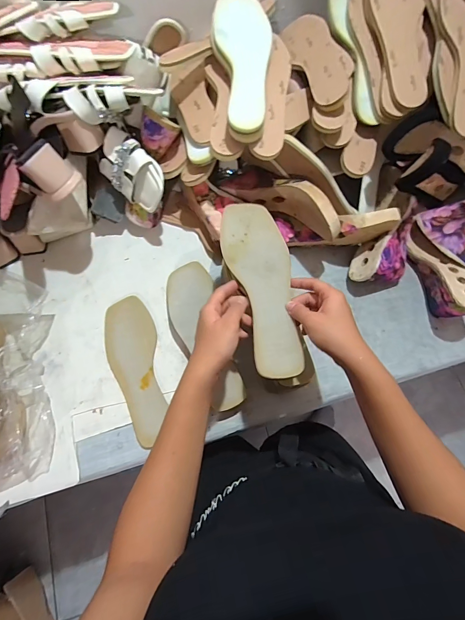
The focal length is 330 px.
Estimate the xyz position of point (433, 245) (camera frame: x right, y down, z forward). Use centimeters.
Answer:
(35.8, -11.5, 59.0)

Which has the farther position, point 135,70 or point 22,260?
point 22,260

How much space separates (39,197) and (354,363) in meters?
0.517

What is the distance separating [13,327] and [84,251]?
0.581 ft

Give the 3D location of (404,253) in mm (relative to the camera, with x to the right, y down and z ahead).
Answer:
(308, -100, 593)

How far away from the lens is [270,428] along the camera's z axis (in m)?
1.231

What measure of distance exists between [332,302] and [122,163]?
1.257 feet

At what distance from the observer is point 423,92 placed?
1.645 ft

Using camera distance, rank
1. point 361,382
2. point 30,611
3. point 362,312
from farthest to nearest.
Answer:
point 30,611 → point 362,312 → point 361,382

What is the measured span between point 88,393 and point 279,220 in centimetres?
44.2

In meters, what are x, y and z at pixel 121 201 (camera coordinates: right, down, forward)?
(-0.197, -0.192, 0.587)

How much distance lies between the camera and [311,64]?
1.741 ft

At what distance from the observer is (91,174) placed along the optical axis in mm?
573

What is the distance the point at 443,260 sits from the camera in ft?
1.923

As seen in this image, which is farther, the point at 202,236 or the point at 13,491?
the point at 202,236

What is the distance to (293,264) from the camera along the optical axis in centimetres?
63.1

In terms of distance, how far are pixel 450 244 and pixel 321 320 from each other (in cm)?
35.8

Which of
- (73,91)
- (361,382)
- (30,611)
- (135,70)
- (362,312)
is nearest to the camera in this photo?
(361,382)

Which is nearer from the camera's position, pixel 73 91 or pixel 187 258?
pixel 73 91

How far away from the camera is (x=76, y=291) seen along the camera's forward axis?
23.04 inches

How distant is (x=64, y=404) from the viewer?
1.711ft

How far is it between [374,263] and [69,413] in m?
0.554

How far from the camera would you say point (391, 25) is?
1.640 ft
